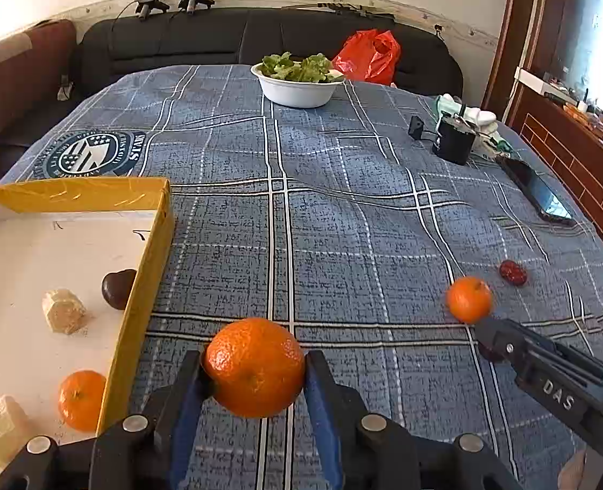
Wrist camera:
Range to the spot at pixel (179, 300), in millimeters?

Estimated at 217 millimeters.

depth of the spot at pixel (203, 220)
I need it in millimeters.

It's 279 millimeters away.

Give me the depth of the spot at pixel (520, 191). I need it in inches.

The camera is 16 inches from the spot at pixel (520, 191).

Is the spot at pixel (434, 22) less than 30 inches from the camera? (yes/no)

no

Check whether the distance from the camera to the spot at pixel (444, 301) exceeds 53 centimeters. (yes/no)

no

